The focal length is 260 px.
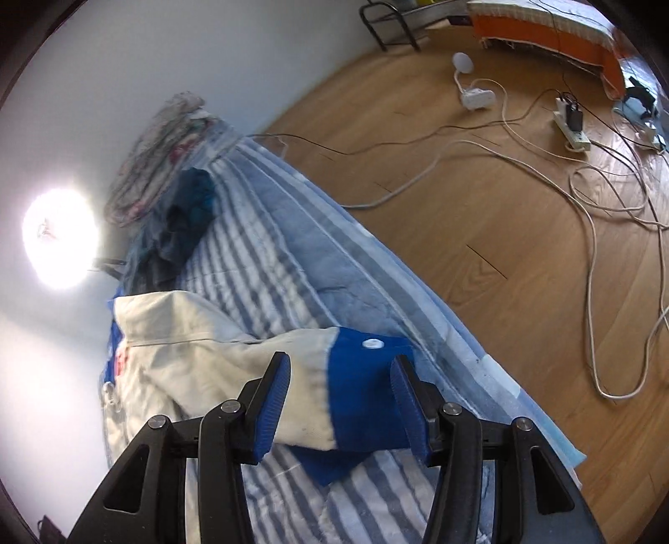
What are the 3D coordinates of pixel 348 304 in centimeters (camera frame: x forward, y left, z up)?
(19.0, -1.1, -1.3)

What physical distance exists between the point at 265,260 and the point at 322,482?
0.216 meters

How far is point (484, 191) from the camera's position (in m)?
0.506

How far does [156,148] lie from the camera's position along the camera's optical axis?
0.832m

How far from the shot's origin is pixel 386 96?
895mm

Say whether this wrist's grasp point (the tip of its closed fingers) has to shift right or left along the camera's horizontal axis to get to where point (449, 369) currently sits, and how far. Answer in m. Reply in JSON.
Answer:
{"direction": "right", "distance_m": 0.066}

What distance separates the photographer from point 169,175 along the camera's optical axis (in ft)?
3.102

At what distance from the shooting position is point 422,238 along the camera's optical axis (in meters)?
0.551

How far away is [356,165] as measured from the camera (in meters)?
0.784

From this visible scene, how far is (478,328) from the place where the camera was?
1.357 ft

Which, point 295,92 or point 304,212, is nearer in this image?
point 304,212

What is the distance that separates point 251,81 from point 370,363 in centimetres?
170.4

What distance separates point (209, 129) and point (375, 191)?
869mm

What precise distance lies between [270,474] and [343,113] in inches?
49.86

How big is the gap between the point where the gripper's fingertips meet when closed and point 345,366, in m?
0.011

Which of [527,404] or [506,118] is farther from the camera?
[506,118]

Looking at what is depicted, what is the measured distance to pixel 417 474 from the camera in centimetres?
11.9

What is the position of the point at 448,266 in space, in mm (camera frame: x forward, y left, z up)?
(493, -235, 42)

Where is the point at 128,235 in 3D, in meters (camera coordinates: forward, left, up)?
(1.000, 1.057, 0.267)

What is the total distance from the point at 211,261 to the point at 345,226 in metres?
0.216

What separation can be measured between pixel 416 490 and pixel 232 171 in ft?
1.727

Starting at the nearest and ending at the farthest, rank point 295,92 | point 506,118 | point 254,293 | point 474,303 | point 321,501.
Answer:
point 321,501 → point 254,293 → point 474,303 → point 506,118 → point 295,92

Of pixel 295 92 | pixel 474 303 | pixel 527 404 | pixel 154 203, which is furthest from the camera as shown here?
pixel 295 92

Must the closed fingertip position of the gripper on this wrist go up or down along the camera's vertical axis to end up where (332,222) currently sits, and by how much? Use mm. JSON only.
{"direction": "up", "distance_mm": 97}

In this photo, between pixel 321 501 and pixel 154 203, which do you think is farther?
pixel 154 203

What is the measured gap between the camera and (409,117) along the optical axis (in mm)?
761

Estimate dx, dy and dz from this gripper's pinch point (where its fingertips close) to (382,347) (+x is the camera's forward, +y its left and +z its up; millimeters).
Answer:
(12, -26, 3)
